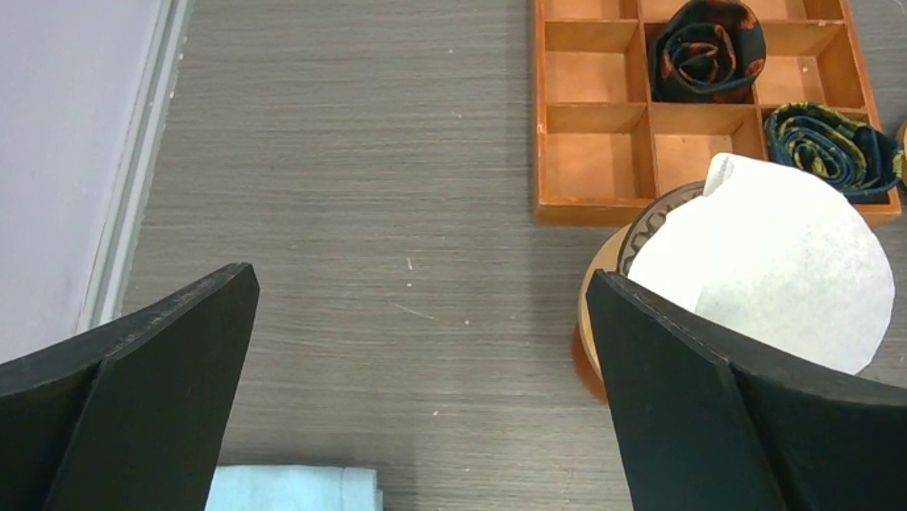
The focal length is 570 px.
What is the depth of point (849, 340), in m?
0.223
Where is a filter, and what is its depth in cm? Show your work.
Position in the image: (779, 265)
Endpoints: (676, 208), (892, 308)
Span in pixels = sqrt((892 - 676)^2 + (308 - 208)^2) = 238 px
True span: about 9.2 cm
Depth = focal length * true span / span in pixels = 570 * 9.2 / 238 = 22.0 cm
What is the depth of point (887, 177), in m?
0.399
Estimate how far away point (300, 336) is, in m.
0.456
